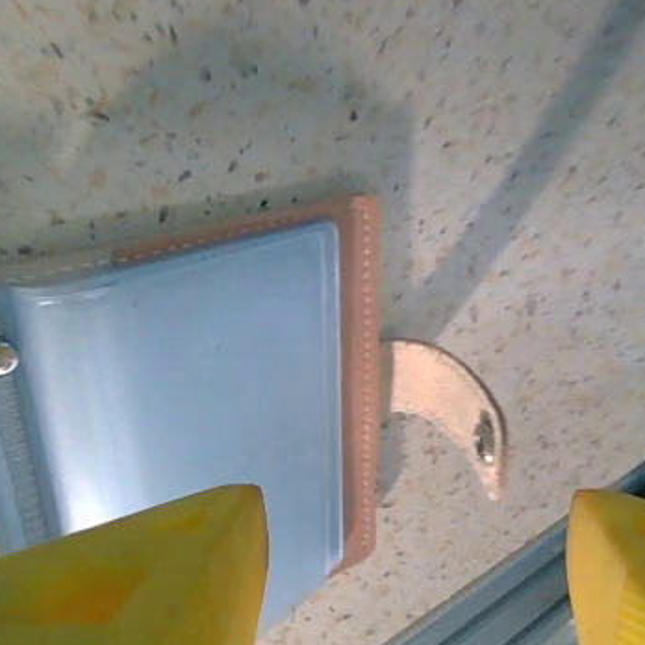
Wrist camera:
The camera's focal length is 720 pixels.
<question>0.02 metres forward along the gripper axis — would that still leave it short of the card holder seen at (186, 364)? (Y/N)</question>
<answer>Y</answer>
